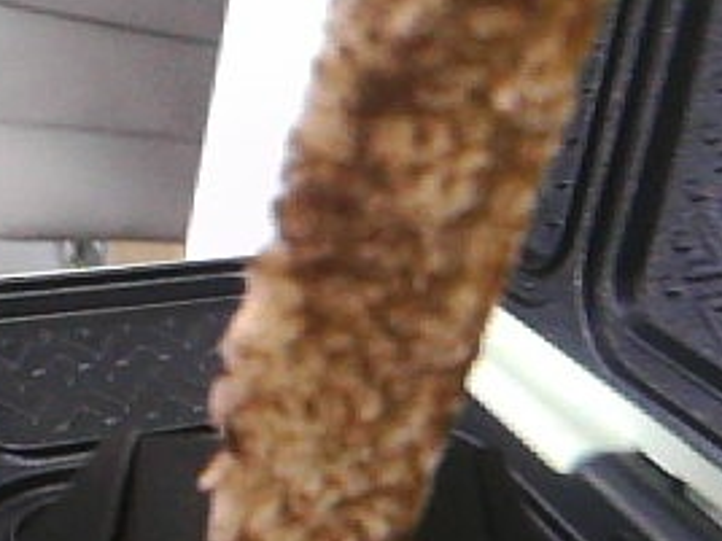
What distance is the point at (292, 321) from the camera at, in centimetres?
8.8 centimetres
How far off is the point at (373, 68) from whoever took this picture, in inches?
3.2 inches
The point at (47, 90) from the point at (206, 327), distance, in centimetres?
111.2 centimetres
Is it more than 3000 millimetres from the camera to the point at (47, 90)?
no
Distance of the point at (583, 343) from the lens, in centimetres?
35.6 centimetres
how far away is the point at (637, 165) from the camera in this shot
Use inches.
13.6 inches
